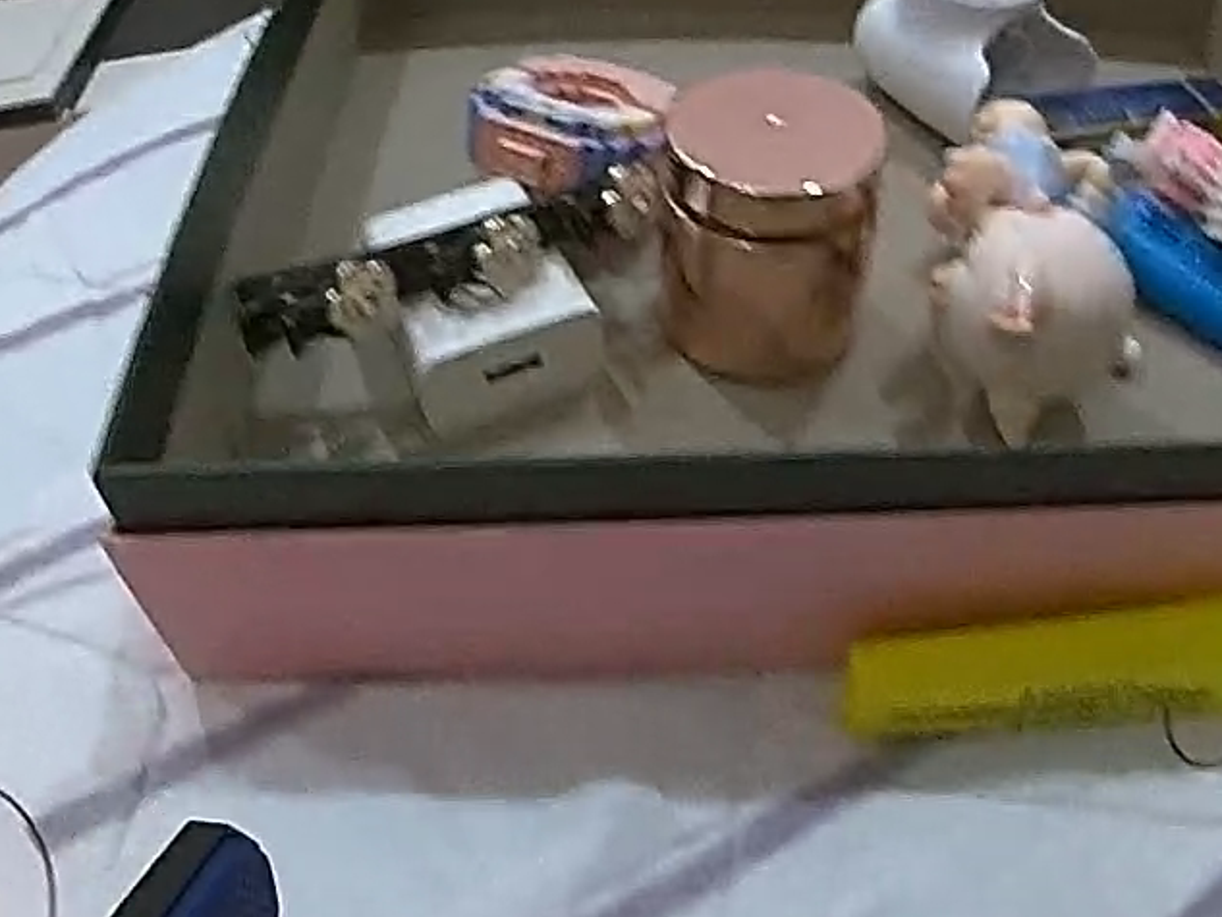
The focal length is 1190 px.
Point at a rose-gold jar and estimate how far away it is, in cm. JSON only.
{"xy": [767, 215], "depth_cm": 22.6}
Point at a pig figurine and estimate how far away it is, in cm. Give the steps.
Pixel: (1035, 302)
Edges: (951, 365), (1116, 251)
Span in pixels = sqrt((1116 - 951)^2 + (365 - 251)^2) = 201 px
Actual span ≈ 4.1 cm
Depth = focal length * actual span / span in pixels = 1190 * 4.1 / 201 = 24.3 cm
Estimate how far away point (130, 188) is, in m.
0.295
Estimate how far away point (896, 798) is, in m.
0.205
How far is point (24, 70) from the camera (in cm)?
82.7
